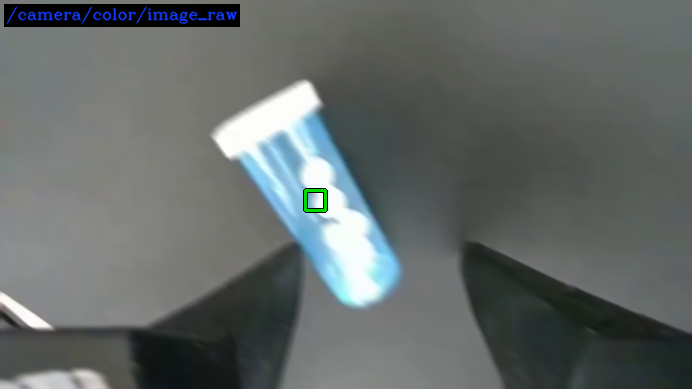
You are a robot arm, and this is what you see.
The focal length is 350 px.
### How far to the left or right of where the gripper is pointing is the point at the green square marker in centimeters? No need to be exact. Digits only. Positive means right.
-2

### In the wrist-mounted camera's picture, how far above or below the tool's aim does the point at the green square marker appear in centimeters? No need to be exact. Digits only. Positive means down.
-2

